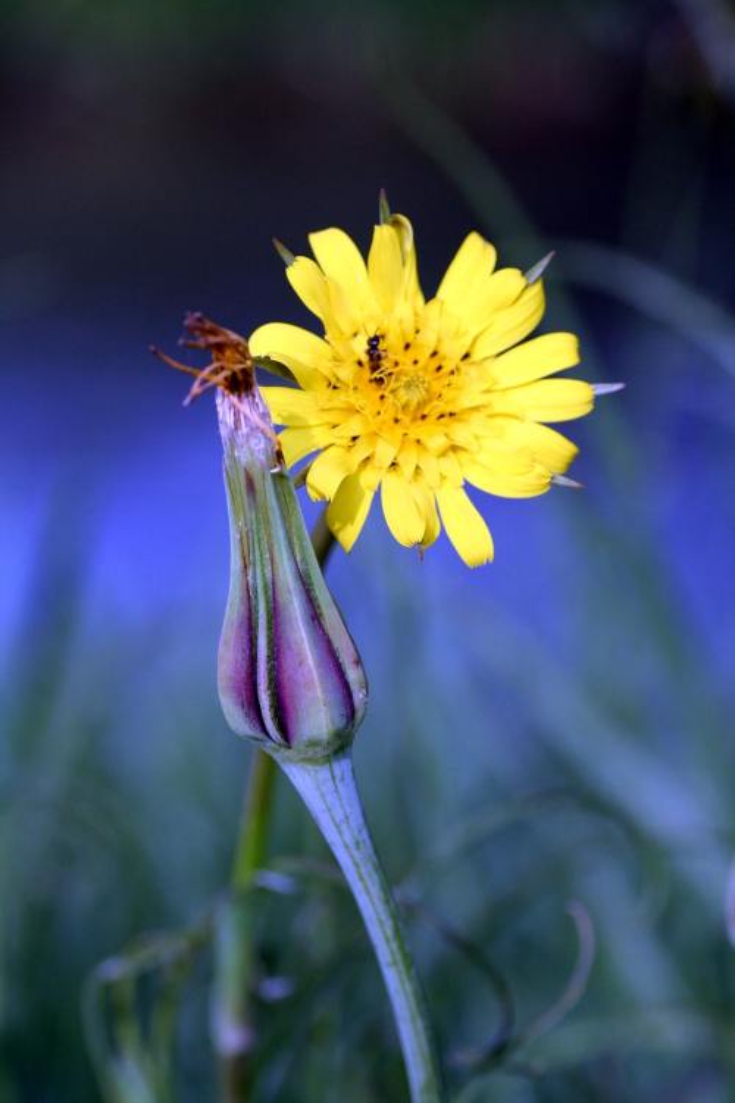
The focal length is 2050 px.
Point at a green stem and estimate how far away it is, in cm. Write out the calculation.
Location: (255, 822)
Opposite edges: (241, 891), (266, 755)
Size in pixels = √((266 - 241)² + (891 - 755)²) = 138 px
Physical size ≈ 1.4 cm
Distance from the camera = focal length · physical size / size in pixels = 2050 · 1.4 / 138 = 20.8 cm
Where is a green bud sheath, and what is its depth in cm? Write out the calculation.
Location: (280, 608)
Opposite edges: (238, 396), (309, 758)
Size in pixels = √((309 - 238)² + (758 - 396)²) = 369 px
Physical size ≈ 3.3 cm
Distance from the camera = focal length · physical size / size in pixels = 2050 · 3.3 / 369 = 18.3 cm
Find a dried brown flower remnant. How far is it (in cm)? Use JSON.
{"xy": [222, 358], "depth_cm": 18.1}
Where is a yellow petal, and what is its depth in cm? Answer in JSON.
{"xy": [547, 400], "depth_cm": 19.4}
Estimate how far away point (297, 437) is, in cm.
19.2
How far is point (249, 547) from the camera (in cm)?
18.5
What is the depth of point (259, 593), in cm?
18.6
